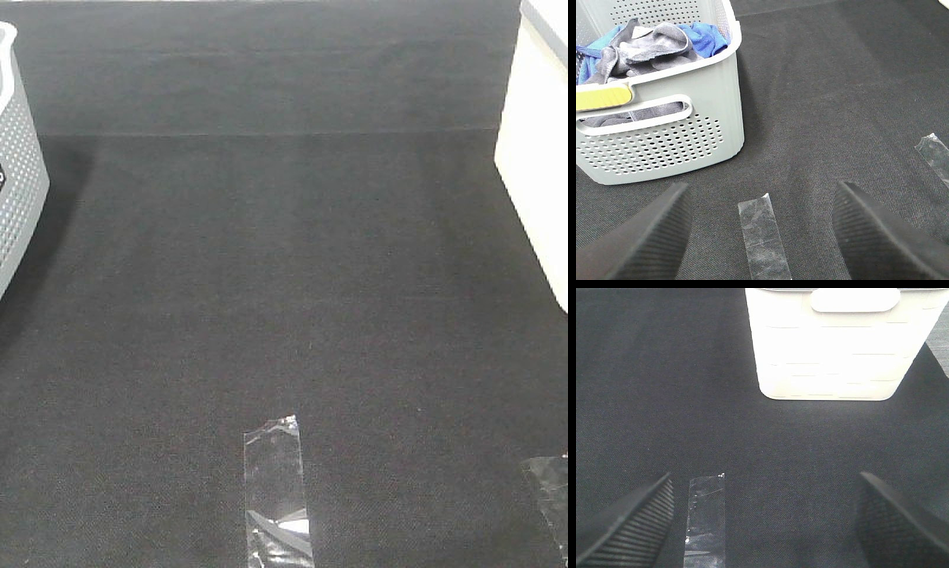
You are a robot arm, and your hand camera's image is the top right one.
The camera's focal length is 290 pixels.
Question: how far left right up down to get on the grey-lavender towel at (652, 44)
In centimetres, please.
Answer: 17.1 centimeters to the left and 3.2 centimeters up

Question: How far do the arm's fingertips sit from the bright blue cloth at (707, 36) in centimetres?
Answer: 44.0 centimeters

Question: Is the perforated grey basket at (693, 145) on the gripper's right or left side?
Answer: left

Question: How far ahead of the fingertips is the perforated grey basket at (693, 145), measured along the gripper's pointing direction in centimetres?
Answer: 24.5 centimeters

